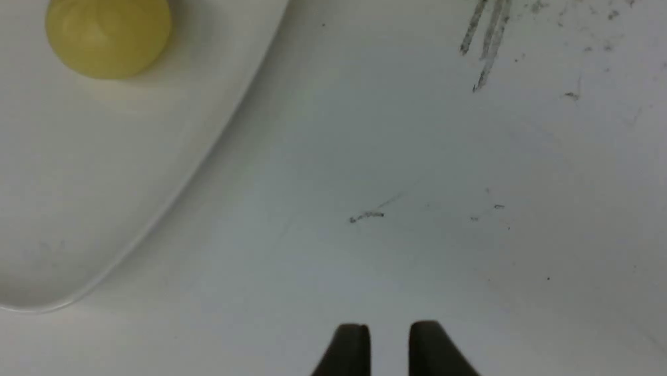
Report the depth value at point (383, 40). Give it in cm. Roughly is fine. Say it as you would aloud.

Twenty-nine centimetres.

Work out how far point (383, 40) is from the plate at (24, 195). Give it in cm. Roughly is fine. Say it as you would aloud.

Eighteen centimetres.

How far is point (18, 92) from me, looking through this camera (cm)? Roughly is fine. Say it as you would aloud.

Thirty centimetres.

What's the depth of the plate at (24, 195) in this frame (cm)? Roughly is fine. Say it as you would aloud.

Twenty-eight centimetres.

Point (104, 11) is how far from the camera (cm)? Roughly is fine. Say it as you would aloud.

Twenty-six centimetres.

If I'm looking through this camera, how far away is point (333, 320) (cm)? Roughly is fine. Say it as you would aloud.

Twenty-six centimetres.

